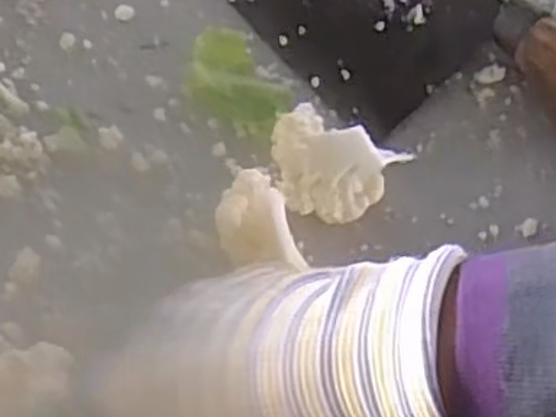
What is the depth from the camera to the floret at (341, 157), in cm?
35.2
